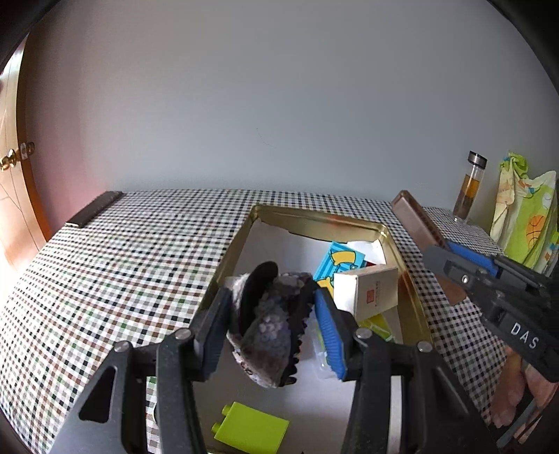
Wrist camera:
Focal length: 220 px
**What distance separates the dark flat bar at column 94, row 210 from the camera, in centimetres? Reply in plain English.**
From where the picture was taken, the dark flat bar at column 94, row 210 is about 34.1 cm away.

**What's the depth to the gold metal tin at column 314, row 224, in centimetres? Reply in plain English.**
The gold metal tin at column 314, row 224 lies at roughly 29.6 cm from the camera.

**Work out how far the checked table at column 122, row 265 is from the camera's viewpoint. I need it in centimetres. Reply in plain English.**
From where the picture was taken, the checked table at column 122, row 265 is about 23.7 cm away.

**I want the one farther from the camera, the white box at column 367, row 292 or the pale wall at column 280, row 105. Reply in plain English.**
Out of the white box at column 367, row 292 and the pale wall at column 280, row 105, the one further from the camera is the pale wall.

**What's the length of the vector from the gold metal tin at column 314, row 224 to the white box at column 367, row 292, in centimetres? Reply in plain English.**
The gold metal tin at column 314, row 224 and the white box at column 367, row 292 sit about 15.3 cm from each other.

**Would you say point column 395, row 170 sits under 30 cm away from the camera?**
nope

